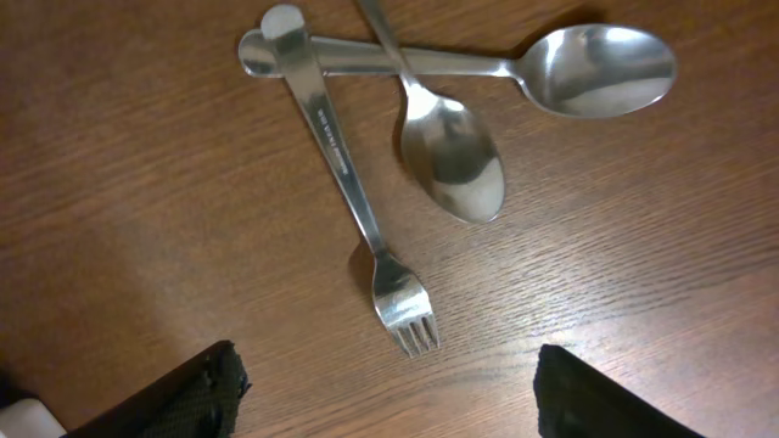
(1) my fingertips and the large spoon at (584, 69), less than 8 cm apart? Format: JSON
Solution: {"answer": false}
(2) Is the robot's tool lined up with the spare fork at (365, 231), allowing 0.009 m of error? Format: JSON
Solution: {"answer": false}
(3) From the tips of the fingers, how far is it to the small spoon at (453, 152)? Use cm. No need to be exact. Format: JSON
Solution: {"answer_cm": 11}
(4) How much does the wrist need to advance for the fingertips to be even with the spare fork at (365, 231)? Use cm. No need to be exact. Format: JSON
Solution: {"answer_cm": 11}
